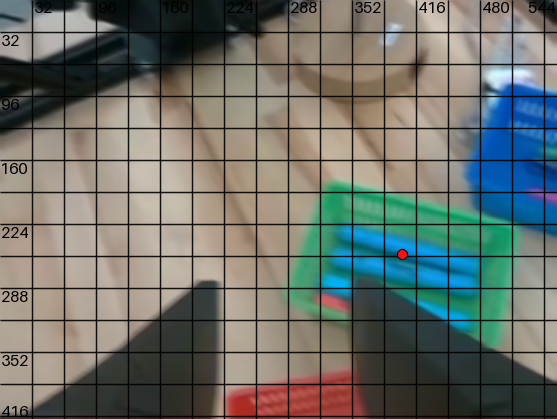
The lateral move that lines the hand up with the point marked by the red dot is 130 mm to the right.
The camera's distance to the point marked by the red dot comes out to 464 mm.
